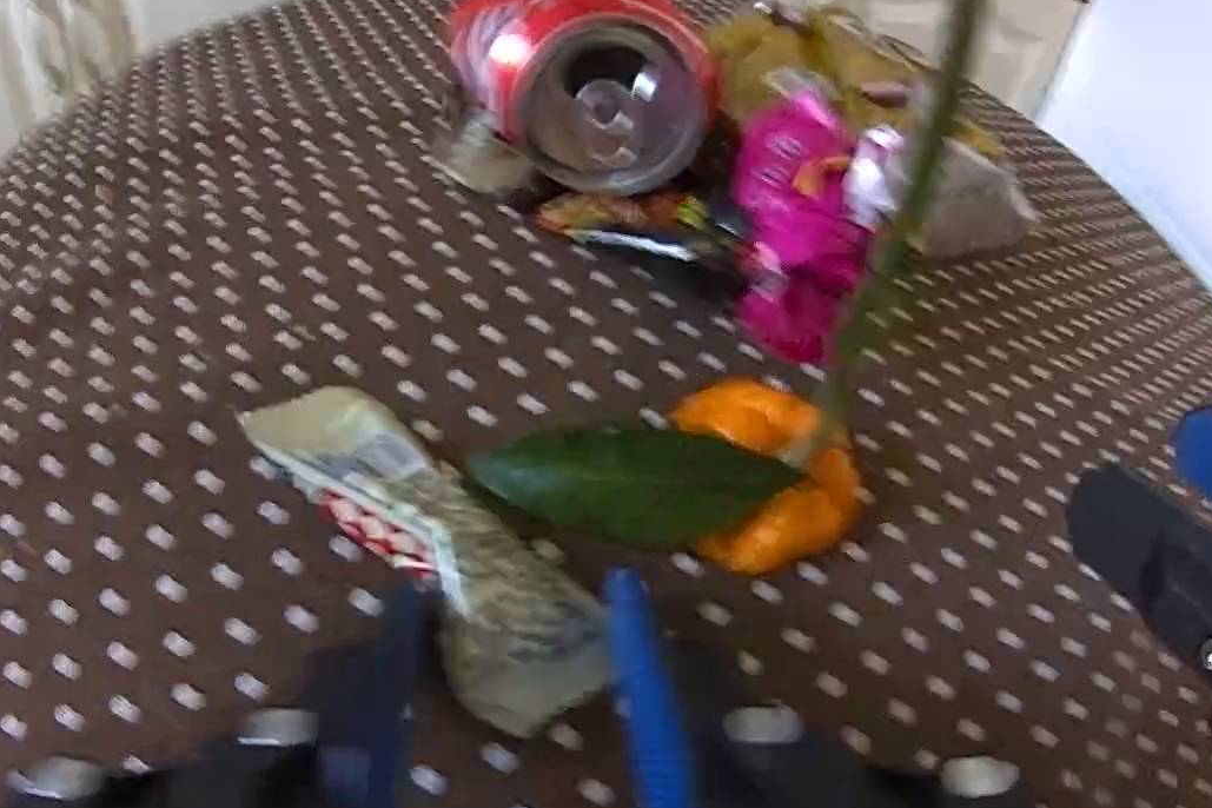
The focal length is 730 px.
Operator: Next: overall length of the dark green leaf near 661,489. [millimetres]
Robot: Estimated 53 mm.
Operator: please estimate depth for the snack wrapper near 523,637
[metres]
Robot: The snack wrapper near 523,637 sits about 0.116 m away.
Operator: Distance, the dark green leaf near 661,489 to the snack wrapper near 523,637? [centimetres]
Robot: It's about 3.5 cm.
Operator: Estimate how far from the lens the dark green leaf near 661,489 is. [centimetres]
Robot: About 12.4 cm from the camera.
